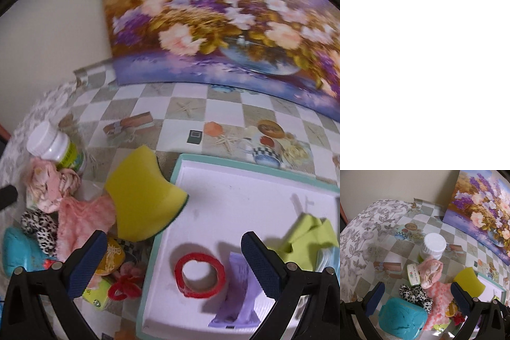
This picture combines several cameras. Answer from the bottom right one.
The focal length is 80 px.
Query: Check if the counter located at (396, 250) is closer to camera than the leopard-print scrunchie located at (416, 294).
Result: No.
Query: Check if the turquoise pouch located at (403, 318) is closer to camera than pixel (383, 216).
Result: Yes.
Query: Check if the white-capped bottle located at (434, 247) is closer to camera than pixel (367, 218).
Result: Yes.
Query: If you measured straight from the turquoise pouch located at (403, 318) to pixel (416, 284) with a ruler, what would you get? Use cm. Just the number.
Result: 7.4
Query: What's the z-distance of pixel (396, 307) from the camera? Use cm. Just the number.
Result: 10.9
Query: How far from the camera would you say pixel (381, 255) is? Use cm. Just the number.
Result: 23.4
